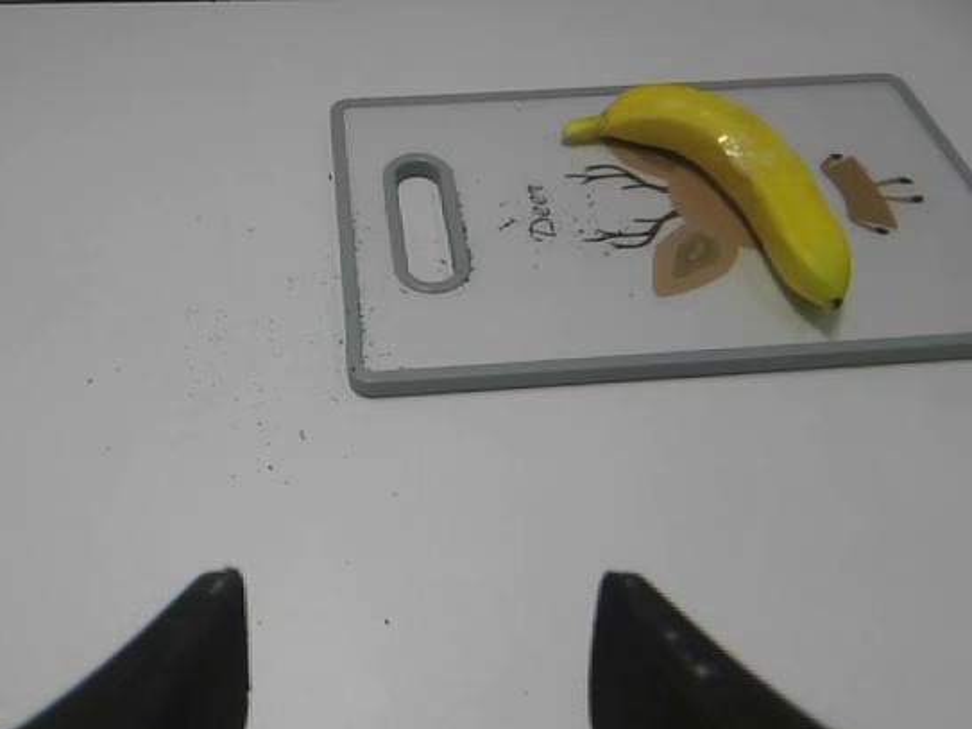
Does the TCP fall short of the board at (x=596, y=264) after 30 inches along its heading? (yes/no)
no
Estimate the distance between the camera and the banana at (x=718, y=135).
The scene depth at the banana at (x=718, y=135) is 18.5 inches.
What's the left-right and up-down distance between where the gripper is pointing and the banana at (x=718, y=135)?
The lateral and vertical move bringing the gripper in line with the banana at (x=718, y=135) is 6.4 inches right and 1.7 inches up.
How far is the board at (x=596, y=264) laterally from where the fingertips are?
To line the gripper up with the board at (x=596, y=264), it needs to move 3.8 inches right.
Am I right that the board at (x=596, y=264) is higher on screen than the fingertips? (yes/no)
Yes.
